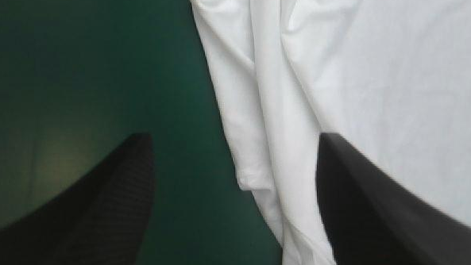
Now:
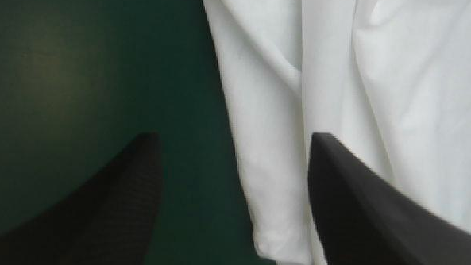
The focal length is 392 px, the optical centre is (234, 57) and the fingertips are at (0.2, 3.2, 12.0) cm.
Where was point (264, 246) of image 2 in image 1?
[243, 179]
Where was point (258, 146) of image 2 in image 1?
[234, 110]
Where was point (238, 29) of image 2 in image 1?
[218, 40]
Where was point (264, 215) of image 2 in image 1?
[241, 157]
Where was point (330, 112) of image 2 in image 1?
[274, 83]
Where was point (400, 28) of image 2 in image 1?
[306, 33]
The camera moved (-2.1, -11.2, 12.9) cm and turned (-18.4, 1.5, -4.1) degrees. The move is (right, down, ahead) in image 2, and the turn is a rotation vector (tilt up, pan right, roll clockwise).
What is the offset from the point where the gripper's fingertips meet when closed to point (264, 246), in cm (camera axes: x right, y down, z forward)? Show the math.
In image 1: (243, 179)
Lens distortion: small
Without the rotation = (243, 179) rotated by (18.4, -1.5, 4.1) degrees = (229, 49)
Parallax in y = 49 - 246 = -197 px
Pixels from centre = 49 - 57 = -8 px
Depth = (focal length × move down - pixels from centre × move ahead) / parallax = (392 × (-11.2) - (-8) × 12.9) / (-197) = (-4390.4 - (-103.2)) / (-197) = -4287.2 / (-197) = 21.8 cm
Right of the camera = (x - centre x) × depth / focal length = (264 - 234) × 21.8 / 392 = 1.7 cm
Down from the camera = (y - centre y) × depth / focal length = (246 - 57) × 21.8 / 392 = 10.5 cm
From the fingertips = (right, down, depth) - fingertips = (1.7, 10.5, 21.8) - (0.2, 3.2, 12.0) = (1.5, 7.3, 9.8) cm
Would closing now pinch that exact spot? no
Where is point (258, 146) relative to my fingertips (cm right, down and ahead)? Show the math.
In image 1: (234, 110)
Lens distortion: small
Without the rotation = (234, 110) rotated by (18.4, -1.5, 4.1) degrees = (224, -17)
Parallax in y = -17 - 146 = -163 px
Pixels from centre = -17 - 57 = -74 px
Depth = (focal length × move down - pixels from centre × move ahead) / parallax = (392 × (-11.2) - (-74) × 12.9) / (-163) = (-4390.4 - (-954.6)) / (-163) = -3435.8 / (-163) = 21.1 cm
Right of the camera = (x - centre x) × depth / focal length = (258 - 234) × 21.1 / 392 = 1.3 cm
Down from the camera = (y - centre y) × depth / focal length = (146 - 57) × 21.1 / 392 = 4.8 cm
From the fingertips = (right, down, depth) - fingertips = (1.3, 4.8, 21.1) - (0.2, 3.2, 12.0) = (1.1, 1.6, 9.1) cm
Would closing now pinch that exact spot? no
